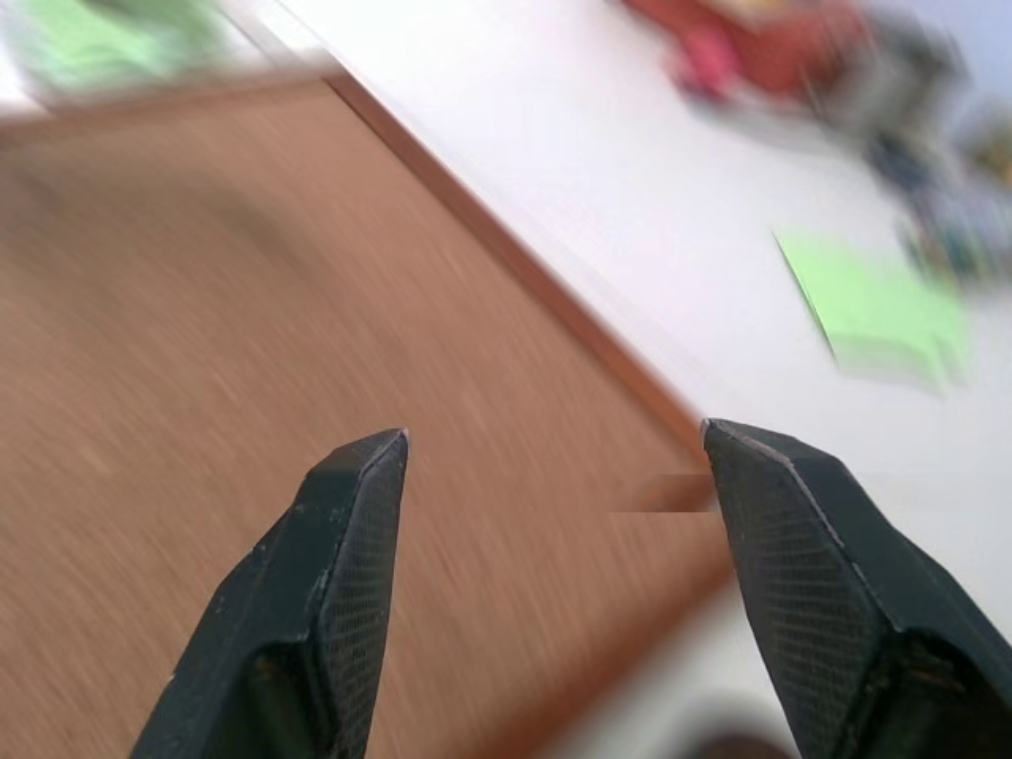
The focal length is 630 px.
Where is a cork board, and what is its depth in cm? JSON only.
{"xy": [241, 293], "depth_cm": 25.4}
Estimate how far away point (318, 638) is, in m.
0.060
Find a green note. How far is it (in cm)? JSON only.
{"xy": [887, 317], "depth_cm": 34.4}
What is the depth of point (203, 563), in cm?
18.8
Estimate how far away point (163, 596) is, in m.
0.181
